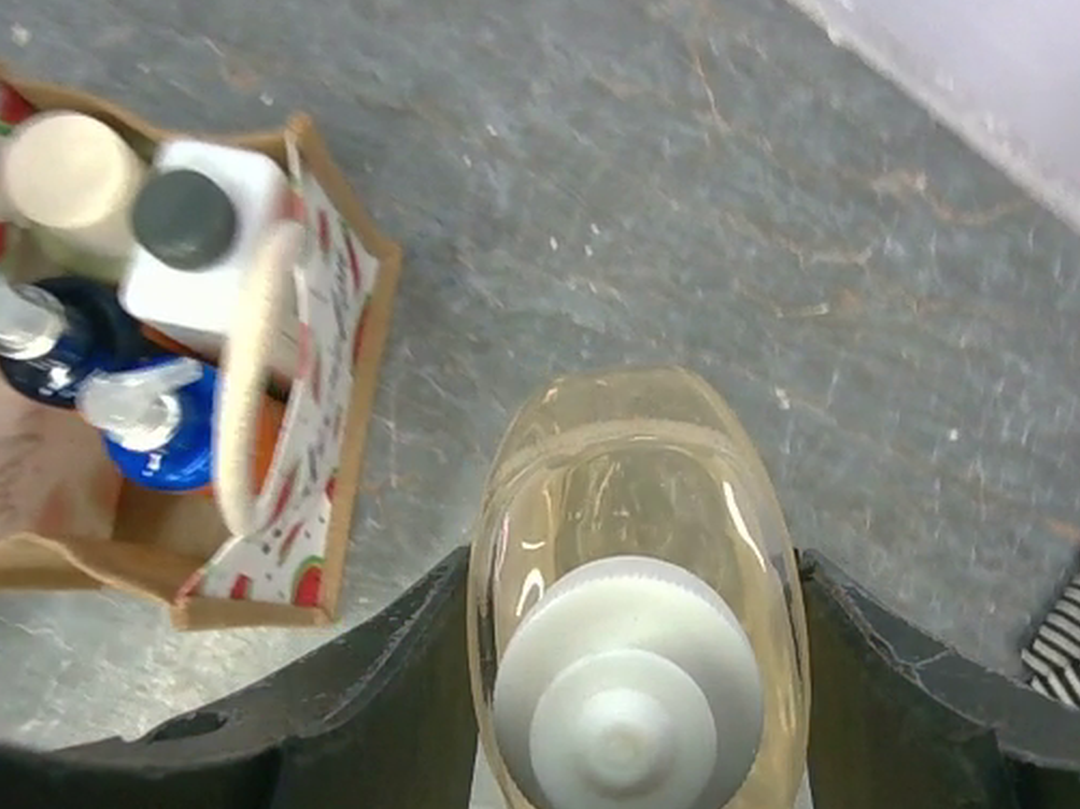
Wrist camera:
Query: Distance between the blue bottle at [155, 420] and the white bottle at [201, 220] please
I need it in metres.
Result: About 0.079 meters apart.
